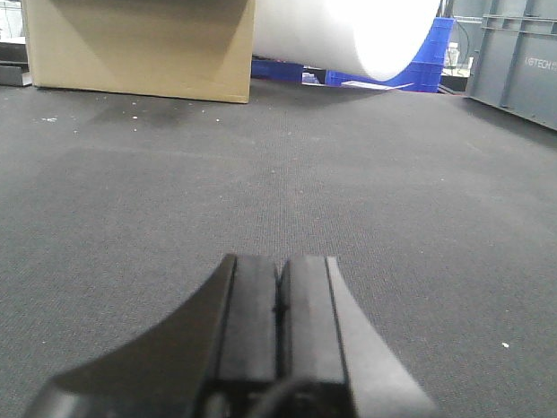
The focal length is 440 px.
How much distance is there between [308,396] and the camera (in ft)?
0.232

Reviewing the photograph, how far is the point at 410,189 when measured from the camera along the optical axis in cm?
58.5

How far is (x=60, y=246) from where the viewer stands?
1.244 feet

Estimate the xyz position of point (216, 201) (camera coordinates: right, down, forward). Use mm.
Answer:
(-69, -8, 492)

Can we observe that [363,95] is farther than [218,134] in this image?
Yes

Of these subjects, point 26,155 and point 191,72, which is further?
point 191,72

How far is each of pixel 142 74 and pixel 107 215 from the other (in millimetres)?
566

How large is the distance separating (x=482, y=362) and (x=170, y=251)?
0.252 meters

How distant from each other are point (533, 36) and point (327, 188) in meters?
0.788

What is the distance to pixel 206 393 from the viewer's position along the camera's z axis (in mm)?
65

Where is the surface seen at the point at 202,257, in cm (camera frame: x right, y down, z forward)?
(-6.6, 4.2, 38.4)

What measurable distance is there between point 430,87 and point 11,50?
1.275 m

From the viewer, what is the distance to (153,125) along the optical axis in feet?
2.470

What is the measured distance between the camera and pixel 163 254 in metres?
0.382

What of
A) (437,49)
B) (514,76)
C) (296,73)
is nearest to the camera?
(514,76)

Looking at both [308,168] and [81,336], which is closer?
[81,336]

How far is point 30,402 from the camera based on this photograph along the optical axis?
0.214 m

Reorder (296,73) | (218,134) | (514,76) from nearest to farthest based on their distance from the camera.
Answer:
(218,134) < (514,76) < (296,73)

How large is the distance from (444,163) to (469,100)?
615 mm

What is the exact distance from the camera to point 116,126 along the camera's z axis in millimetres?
724

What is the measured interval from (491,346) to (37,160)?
53.5cm

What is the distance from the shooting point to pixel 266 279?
0.102m

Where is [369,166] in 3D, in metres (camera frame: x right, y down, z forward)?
(0.135, -0.063, 0.657)
